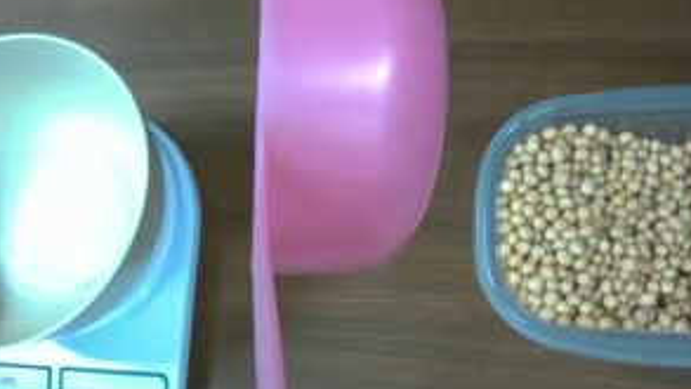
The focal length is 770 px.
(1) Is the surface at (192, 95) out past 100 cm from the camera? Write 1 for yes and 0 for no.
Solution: 0
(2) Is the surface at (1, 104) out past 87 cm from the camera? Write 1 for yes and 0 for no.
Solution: 0
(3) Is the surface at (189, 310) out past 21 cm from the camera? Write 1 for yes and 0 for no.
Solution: 1
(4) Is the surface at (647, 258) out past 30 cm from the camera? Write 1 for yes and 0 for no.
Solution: 1
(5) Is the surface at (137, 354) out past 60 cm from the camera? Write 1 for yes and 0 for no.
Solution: 0
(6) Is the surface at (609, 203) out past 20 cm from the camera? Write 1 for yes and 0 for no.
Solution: 1
